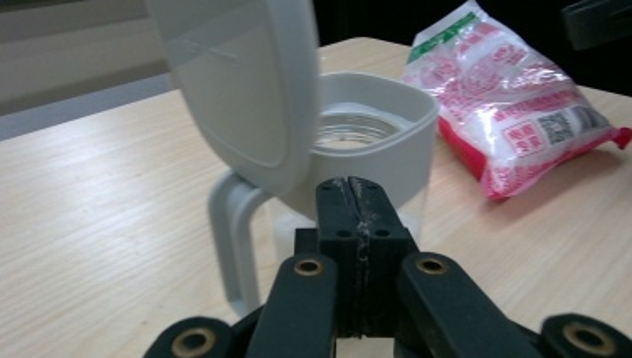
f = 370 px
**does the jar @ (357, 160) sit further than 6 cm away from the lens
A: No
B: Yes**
B

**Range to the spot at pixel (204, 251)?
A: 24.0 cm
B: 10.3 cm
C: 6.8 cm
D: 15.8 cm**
A

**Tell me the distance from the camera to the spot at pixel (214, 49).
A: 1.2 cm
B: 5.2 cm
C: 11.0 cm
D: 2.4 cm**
C

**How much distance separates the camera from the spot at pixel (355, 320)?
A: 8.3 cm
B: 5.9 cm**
A

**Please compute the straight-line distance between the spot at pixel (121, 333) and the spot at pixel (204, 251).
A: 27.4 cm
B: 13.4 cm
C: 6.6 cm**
C

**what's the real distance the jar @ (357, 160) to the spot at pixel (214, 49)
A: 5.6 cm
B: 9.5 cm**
A

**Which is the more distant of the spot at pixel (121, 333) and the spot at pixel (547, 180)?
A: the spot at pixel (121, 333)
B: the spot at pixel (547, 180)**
B

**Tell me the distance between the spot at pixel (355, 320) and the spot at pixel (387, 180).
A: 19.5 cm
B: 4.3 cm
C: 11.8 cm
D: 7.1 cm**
D

